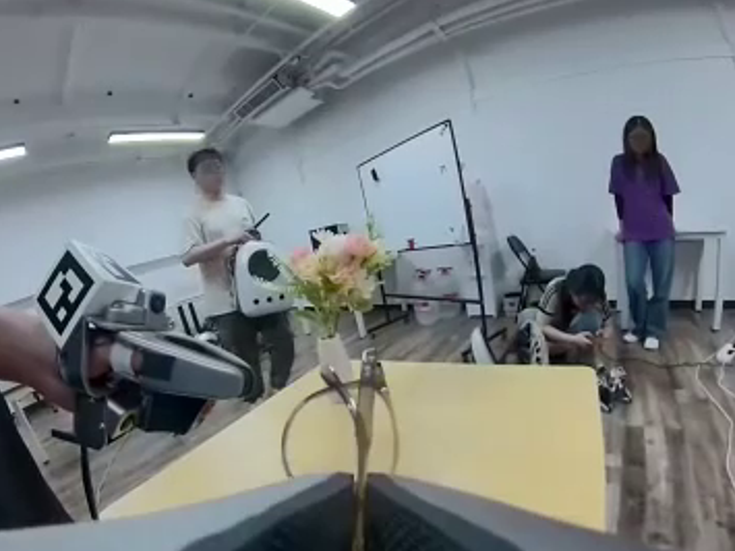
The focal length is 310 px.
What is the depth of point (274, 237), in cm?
531.6
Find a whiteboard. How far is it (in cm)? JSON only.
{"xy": [413, 183], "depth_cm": 246.9}
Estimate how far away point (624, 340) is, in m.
1.907
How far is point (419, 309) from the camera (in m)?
3.393
